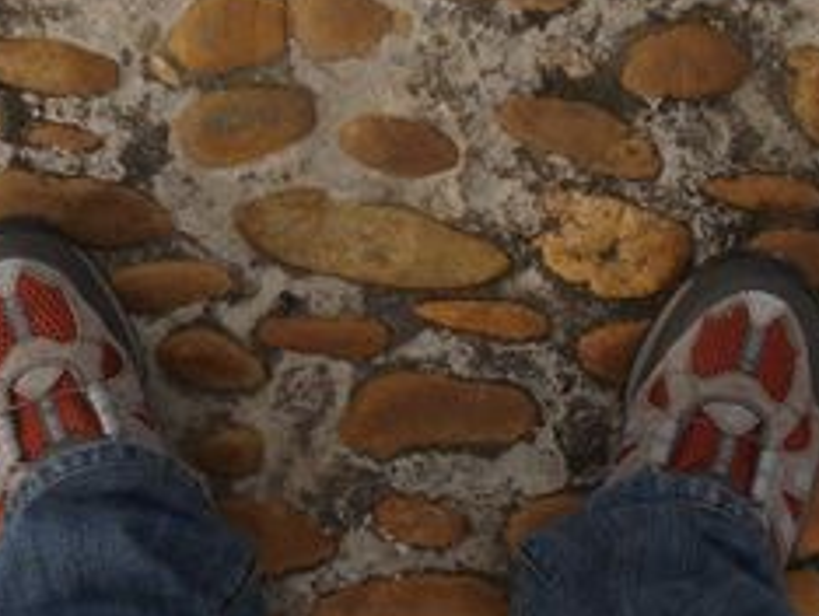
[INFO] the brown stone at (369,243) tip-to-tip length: 0.14 m
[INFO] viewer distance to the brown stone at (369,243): 1.26 m
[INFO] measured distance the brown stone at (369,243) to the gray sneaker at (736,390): 0.20 m
